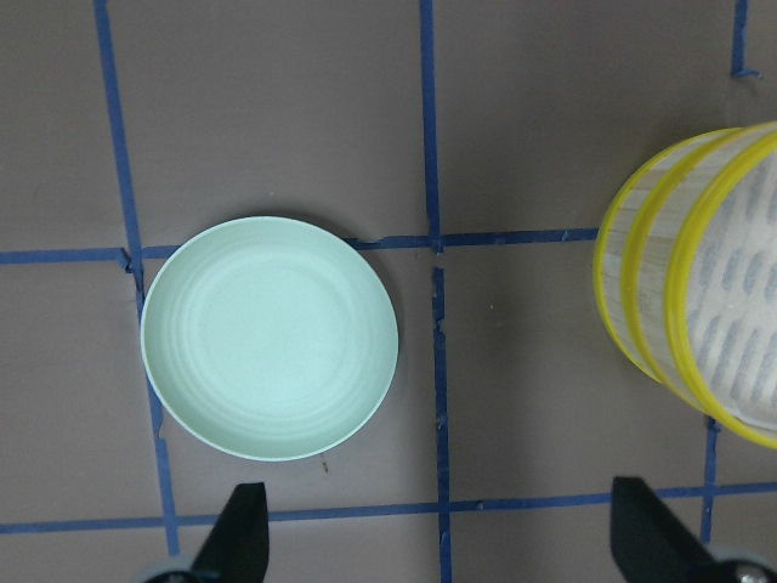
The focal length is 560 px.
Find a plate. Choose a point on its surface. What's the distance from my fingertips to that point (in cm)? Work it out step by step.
Where the fingertips would meet: at (435, 495), depth ≈ 16.0 cm
Plate: at (271, 339), depth ≈ 46.5 cm
Ahead = object depth - fingertip depth = 46.5 - 16.0 = 30.5 cm
Right of the fingertips ≈ -11.2 cm
Down from the fingertips ≈ -2.0 cm
Distance = sqrt(ahead^2 + right^2 + down^2) = sqrt(30.5^2 + (-11.2)^2 + (-2.0)^2) = 32.6 cm
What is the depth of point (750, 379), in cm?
40.4
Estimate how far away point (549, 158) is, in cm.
45.4
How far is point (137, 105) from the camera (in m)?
0.434
